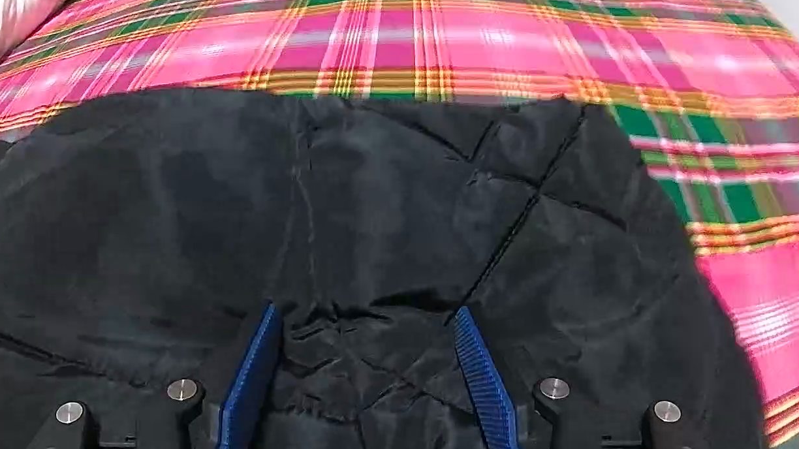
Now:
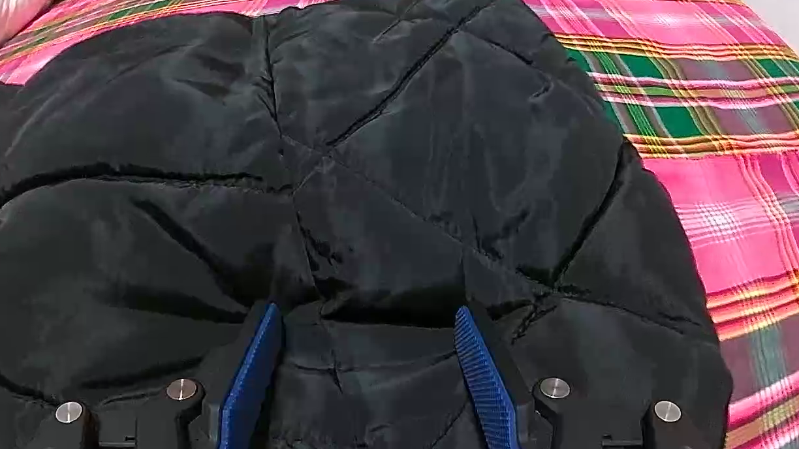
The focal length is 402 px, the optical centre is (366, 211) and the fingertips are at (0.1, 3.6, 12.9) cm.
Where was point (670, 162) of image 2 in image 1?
[734, 260]
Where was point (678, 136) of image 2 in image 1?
[742, 221]
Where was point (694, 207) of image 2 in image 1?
[750, 311]
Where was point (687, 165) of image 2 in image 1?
[749, 261]
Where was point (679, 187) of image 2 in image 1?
[739, 289]
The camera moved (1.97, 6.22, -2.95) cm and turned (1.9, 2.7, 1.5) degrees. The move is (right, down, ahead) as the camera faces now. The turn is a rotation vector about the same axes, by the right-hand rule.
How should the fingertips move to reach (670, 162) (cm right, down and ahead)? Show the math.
Same point in image 1: (734, 260)
Lens distortion: too large to triangulate
Estimated depth: about 21.3 cm
Right of the camera: about 20.6 cm
Down from the camera: about -3.3 cm
From the fingertips = (right, down, depth) - fingertips = (20.6, -3.3, 21.3) - (0.1, 3.6, 12.9) = (20.5, -6.9, 8.4) cm
Between the fingers? no
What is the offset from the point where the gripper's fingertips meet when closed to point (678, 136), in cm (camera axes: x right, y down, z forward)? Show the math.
Same point in image 1: (742, 221)
Lens distortion: too large to triangulate
Estimated depth: about 22.6 cm
Right of the camera: about 23.0 cm
Down from the camera: about -5.5 cm
From the fingertips = (right, down, depth) - fingertips = (23.0, -5.5, 22.6) - (0.1, 3.6, 12.9) = (22.9, -9.1, 9.7) cm
Between the fingers? no
